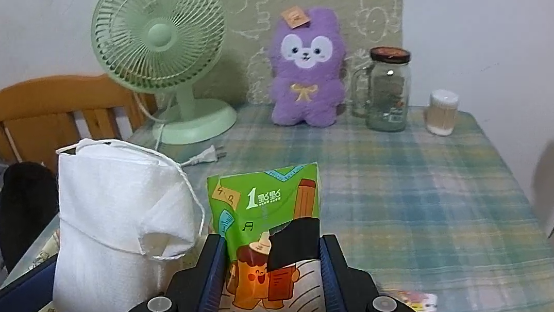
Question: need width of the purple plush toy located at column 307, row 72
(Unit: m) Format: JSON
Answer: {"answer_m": 0.129}

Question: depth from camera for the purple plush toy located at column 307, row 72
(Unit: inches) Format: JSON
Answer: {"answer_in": 21.0}

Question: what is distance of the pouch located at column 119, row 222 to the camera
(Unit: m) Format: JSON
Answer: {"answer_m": 0.100}

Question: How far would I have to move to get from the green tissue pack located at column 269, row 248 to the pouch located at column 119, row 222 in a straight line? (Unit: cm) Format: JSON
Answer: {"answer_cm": 5.6}

